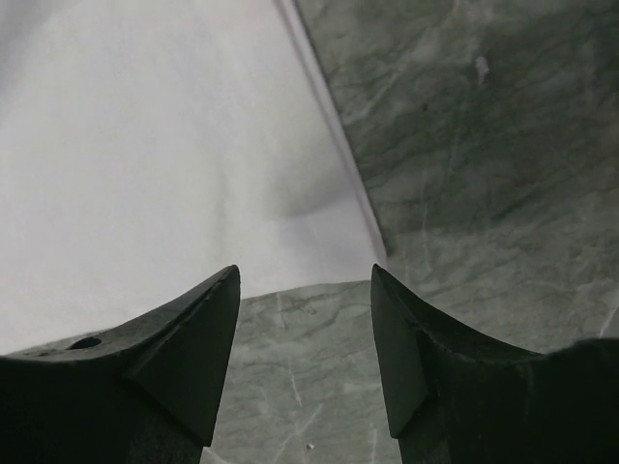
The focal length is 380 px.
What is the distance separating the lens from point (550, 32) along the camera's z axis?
118mm

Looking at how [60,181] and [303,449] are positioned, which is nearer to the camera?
[60,181]

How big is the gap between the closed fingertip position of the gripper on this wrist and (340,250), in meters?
0.033

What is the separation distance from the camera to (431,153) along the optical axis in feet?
0.474

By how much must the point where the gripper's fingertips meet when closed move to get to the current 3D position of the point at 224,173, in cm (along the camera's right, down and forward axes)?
(-3.5, -4.3, 1.5)

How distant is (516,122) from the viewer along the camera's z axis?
13.3 cm

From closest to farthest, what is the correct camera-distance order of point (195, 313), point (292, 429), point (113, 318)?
point (195, 313)
point (113, 318)
point (292, 429)

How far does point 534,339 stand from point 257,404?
0.175m

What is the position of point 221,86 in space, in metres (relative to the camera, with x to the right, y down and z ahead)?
(-0.036, -0.055, 0.144)

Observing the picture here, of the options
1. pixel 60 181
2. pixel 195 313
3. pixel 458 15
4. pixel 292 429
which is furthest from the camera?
pixel 292 429

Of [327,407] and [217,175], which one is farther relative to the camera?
[327,407]

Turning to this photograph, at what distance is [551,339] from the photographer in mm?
182

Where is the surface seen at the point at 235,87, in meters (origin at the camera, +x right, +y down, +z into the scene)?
(-0.031, -0.054, 0.144)

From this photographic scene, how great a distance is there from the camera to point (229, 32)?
0.439 feet

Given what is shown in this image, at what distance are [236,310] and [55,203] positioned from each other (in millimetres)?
119

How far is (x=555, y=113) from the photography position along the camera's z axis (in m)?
0.130

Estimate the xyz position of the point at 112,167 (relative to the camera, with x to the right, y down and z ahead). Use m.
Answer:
(-0.094, -0.029, 0.173)

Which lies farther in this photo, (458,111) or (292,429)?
(292,429)

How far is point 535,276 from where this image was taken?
0.543ft

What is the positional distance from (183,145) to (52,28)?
0.206 ft

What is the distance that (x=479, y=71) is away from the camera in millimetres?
127

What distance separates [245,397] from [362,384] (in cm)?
8.3

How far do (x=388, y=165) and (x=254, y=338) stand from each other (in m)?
0.129

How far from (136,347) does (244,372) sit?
0.588 feet

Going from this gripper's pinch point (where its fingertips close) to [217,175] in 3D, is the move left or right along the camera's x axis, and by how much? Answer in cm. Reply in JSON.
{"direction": "left", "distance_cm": 3.8}

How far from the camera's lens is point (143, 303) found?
0.720 ft

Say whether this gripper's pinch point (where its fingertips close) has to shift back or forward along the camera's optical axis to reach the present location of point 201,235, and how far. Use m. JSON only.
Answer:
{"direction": "forward", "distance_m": 0.036}
